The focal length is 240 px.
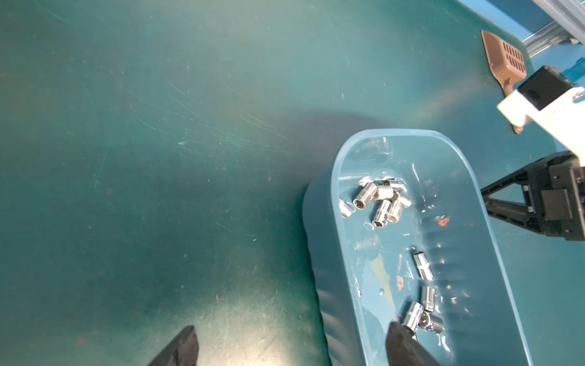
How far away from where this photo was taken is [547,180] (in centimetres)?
21.3

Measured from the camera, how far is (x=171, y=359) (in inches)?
2.85

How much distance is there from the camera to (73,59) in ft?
0.49

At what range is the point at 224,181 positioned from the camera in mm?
173

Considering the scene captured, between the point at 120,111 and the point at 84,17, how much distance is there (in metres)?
0.07

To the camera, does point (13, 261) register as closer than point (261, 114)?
Yes

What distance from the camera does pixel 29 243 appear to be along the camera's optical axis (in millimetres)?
123

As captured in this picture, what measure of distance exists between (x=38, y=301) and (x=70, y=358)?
3.2 centimetres

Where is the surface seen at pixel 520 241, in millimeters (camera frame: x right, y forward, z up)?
(331, 340, -80)

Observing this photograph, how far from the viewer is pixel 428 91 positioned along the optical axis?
316 mm

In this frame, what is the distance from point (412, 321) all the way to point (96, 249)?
24.5 cm

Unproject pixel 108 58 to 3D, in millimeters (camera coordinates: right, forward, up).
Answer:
(-122, 158, 78)

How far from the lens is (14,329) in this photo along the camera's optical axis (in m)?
0.11

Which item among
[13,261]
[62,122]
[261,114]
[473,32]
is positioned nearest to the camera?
[13,261]

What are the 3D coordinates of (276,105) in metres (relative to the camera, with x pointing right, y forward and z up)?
(-0.014, 0.206, 0.063)

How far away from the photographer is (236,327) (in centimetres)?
15.6

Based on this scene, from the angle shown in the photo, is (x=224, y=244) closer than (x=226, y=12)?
Yes

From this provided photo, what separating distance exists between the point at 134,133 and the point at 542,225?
0.35 meters

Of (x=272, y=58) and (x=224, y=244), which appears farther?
(x=272, y=58)

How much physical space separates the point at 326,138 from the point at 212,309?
0.16 meters

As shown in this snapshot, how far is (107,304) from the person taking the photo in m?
0.13

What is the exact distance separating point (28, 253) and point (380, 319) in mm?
241

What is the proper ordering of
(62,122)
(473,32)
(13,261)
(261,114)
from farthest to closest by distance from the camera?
(473,32) > (261,114) > (62,122) > (13,261)
